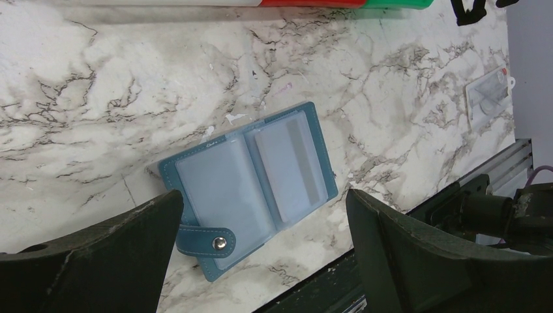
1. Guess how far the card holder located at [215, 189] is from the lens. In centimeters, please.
22.1 centimetres.
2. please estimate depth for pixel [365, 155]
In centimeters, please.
33.4 centimetres.
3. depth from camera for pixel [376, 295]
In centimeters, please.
10.8 centimetres.
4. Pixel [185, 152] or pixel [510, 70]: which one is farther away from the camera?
Pixel [510, 70].
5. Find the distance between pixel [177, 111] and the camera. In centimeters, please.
21.5 centimetres.
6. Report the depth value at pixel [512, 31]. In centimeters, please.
56.7 centimetres.
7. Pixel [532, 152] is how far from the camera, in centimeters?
61.5 centimetres.
